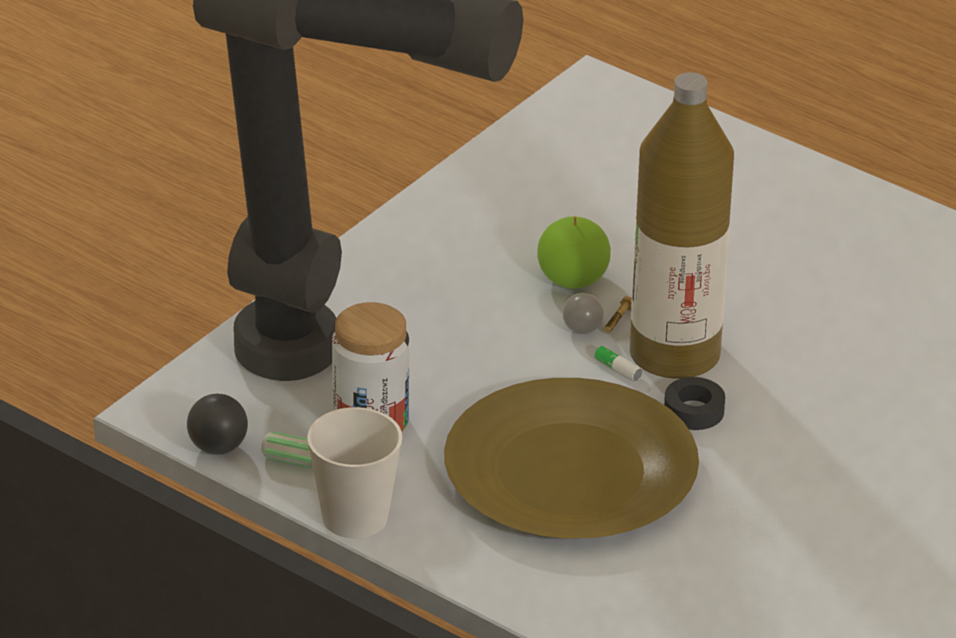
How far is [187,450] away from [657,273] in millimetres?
469

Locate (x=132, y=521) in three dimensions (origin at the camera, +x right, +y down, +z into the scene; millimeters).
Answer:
(-277, 163, 3126)

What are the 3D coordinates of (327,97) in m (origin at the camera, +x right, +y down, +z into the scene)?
(-0.205, -0.302, 5.318)

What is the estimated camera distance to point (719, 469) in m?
3.614

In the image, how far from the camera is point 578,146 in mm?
4031

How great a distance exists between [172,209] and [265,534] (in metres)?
0.671

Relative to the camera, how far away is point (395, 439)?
350.9cm

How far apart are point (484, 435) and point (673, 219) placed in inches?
10.53

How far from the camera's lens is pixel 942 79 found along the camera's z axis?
5.378 m

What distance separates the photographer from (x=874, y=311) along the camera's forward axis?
381.3 cm

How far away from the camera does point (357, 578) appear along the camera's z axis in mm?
4523

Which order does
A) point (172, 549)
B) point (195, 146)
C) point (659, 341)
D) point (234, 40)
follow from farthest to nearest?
point (195, 146) > point (659, 341) > point (234, 40) > point (172, 549)

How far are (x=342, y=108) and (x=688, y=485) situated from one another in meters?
1.826

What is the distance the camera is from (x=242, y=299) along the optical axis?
16.233 feet

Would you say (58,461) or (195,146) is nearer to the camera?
(58,461)

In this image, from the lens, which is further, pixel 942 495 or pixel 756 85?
pixel 756 85

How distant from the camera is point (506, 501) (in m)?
3.558

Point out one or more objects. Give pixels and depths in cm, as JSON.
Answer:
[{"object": "bolt", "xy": [618, 314], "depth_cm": 378.6}, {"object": "cup", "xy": [355, 469], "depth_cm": 346.2}]
